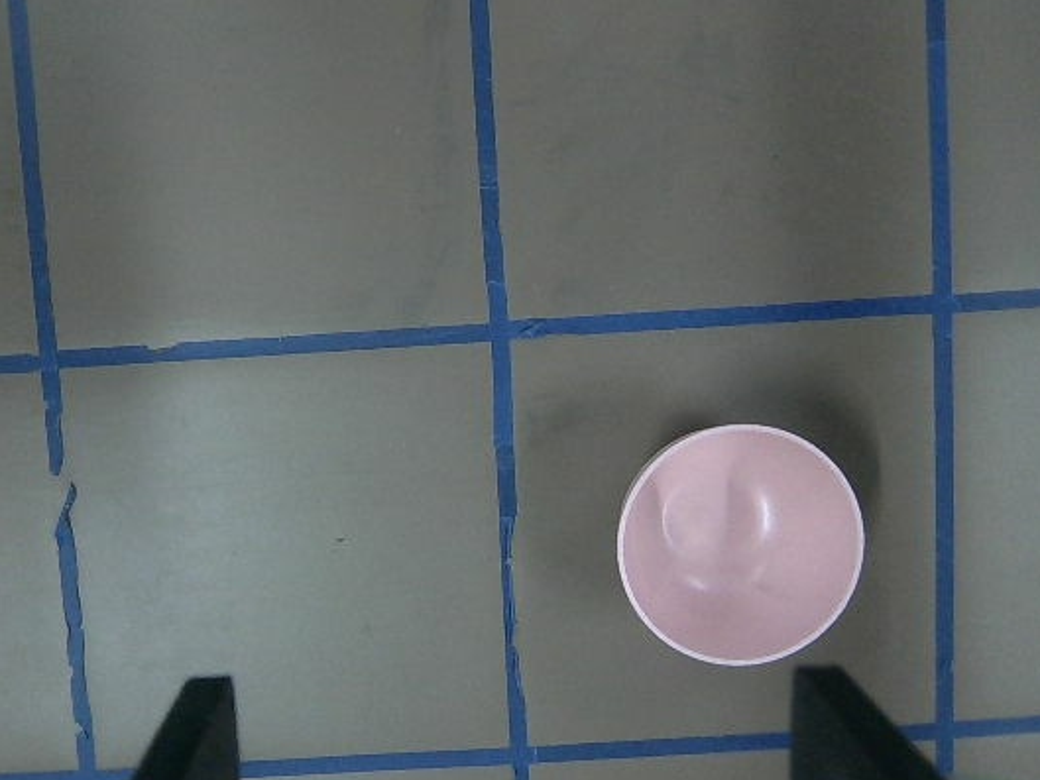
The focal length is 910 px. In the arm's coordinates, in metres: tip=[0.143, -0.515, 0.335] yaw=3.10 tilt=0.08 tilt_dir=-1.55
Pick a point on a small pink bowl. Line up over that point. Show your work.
Small pink bowl: at (740, 543)
Spot straight below the gripper: (472, 455)
Offset right in the picture ≈ 0.144 m
Offset up in the picture ≈ -0.051 m
Picture right, in the arm's axes = (cos(yaw), sin(yaw)) = (cos(3.10), sin(3.10)) = (-0.999, 0.042)
Picture up, in the arm's axes = (-sin(yaw), cos(yaw)) = (-0.042, -0.999)
Move = offset right · picture right + offset up · picture up = 0.144 · (-0.999, 0.042) + (-0.051) · (-0.042, -0.999) = (-0.142, 0.057) m
Target = tip + move = (0.143, -0.515) + (-0.142, 0.057) = (0.001, -0.458) m
Length of the move = √((-0.142)² + 0.057²) = 0.153 m
Already lined up (within 0.02 m)? 0.153 ≥ 0.02, so no
